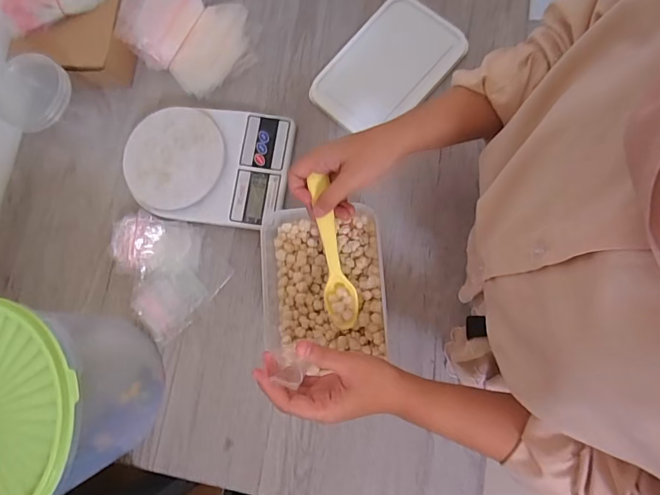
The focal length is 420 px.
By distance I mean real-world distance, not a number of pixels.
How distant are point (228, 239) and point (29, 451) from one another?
29.1 centimetres

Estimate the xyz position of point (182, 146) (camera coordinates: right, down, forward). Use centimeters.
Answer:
(-18.9, -13.0, 54.5)

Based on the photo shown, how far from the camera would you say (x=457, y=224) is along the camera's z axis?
0.505 metres

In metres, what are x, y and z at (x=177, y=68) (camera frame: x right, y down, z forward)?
(-0.209, -0.246, 0.581)

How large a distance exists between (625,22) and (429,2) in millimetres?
362

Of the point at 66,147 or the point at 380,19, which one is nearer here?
the point at 380,19

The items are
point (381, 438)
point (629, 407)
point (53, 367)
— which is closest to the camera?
point (629, 407)

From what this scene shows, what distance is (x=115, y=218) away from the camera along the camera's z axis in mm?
575

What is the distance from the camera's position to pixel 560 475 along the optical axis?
1.023 feet

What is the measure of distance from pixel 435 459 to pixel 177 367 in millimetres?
324

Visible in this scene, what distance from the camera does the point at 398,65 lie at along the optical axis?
0.542 meters

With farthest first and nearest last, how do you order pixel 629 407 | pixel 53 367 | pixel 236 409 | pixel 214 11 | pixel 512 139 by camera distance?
pixel 214 11, pixel 236 409, pixel 53 367, pixel 512 139, pixel 629 407

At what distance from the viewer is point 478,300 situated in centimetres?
42.9

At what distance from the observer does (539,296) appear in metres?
0.273

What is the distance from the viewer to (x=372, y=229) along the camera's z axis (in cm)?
46.0

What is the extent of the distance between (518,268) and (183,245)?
41.0cm

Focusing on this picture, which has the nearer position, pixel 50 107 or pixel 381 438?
pixel 381 438

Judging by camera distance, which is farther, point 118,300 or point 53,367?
point 118,300

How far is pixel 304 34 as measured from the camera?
0.582 metres

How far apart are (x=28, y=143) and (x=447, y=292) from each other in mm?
603

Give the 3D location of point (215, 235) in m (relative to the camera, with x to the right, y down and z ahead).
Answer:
(-0.149, -0.015, 0.550)

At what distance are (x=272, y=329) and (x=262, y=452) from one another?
0.158 meters

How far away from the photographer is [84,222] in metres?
0.586
